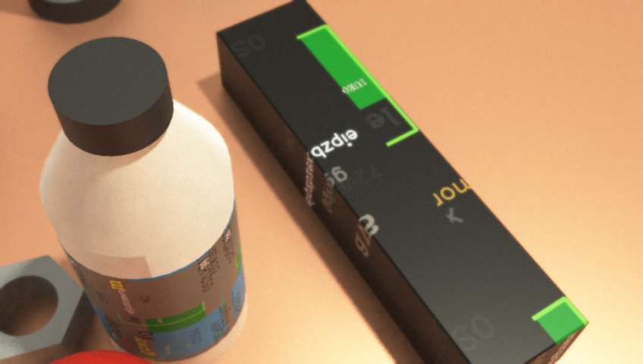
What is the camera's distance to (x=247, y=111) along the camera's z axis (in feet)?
1.163

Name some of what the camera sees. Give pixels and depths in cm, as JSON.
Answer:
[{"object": "nut", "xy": [64, 322], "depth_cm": 28.0}]

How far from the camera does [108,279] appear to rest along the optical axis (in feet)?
0.737

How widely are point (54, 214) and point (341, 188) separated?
0.118 metres

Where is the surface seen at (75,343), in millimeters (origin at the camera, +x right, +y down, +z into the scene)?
(-95, 62, 290)

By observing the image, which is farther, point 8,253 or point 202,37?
point 202,37

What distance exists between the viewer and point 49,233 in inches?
12.78

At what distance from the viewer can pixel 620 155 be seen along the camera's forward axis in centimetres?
35.7

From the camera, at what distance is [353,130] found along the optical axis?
313 millimetres

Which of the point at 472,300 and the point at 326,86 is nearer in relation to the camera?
the point at 472,300

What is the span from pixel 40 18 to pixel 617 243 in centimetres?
30.8

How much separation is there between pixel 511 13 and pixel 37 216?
26.4cm

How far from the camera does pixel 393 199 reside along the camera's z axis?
0.294 m

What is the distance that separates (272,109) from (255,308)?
0.275 ft

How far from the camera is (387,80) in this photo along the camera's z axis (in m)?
0.380

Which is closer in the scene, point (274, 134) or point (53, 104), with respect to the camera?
point (53, 104)

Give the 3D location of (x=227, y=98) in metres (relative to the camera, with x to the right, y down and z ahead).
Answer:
(-0.046, -0.041, 0.370)

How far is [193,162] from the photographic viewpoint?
0.212 metres
